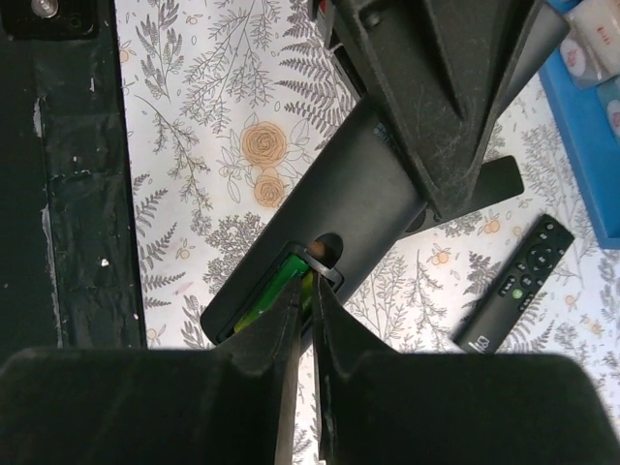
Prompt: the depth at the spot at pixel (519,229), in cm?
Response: 36.2 cm or so.

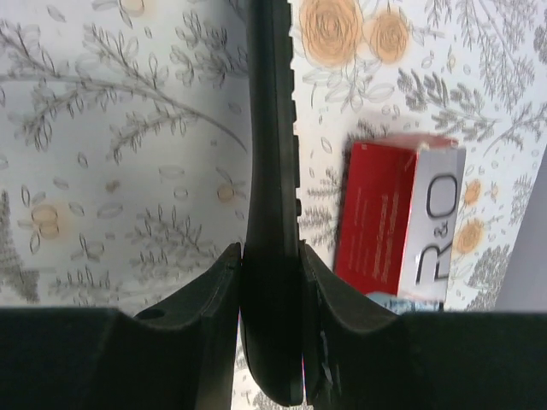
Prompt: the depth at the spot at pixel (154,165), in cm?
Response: 15.1 cm or so.

